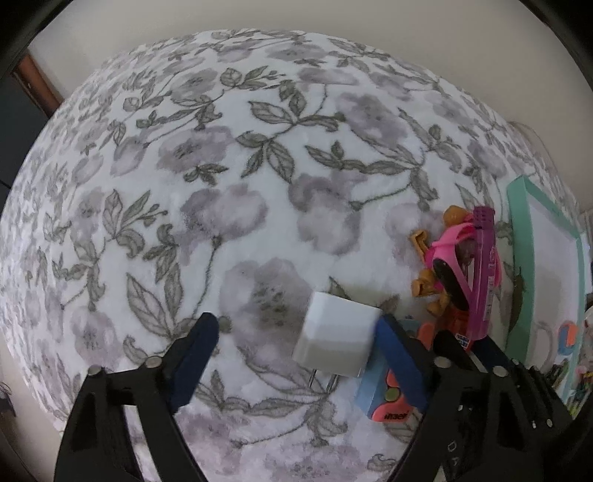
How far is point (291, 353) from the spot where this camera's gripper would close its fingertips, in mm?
29

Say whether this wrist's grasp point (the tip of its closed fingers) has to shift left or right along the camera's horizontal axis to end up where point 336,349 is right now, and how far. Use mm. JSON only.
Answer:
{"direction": "right", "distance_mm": 22}

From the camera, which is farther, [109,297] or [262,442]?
[109,297]

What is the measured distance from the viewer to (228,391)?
12.9 cm

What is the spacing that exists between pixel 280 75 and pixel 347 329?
0.847 ft

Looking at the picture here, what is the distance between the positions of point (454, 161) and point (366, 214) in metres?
0.128

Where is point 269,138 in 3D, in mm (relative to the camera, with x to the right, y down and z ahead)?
(-22, -97, 173)

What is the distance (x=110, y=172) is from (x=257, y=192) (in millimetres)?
170

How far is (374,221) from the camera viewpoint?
0.157m

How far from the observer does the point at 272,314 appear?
0.466ft

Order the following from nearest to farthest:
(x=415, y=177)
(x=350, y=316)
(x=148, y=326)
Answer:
(x=350, y=316) → (x=148, y=326) → (x=415, y=177)

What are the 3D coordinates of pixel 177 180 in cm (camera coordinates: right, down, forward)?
(-9.8, -6.2, 16.4)

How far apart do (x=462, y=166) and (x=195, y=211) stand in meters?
0.252

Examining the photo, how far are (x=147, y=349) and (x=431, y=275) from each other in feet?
0.693

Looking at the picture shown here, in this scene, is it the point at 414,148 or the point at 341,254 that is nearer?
the point at 341,254

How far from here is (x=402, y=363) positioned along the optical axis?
83 millimetres

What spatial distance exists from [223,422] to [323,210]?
0.554 ft

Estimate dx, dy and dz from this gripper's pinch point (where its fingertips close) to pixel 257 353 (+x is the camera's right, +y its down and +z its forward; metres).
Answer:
(-0.024, 0.029, 0.005)

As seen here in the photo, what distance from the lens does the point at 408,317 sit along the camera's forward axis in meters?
0.142

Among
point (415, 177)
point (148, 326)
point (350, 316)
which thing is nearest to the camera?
point (350, 316)

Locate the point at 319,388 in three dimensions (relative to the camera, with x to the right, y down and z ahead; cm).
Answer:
(1.6, 8.8, 13.1)

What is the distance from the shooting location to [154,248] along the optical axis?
5.92 inches

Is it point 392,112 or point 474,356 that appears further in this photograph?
point 392,112

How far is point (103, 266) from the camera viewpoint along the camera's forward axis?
0.146 meters

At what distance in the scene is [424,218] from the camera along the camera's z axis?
0.159 metres

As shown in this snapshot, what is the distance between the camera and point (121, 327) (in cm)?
13.5

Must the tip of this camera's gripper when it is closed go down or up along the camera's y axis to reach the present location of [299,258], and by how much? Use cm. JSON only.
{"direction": "up", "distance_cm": 3.2}
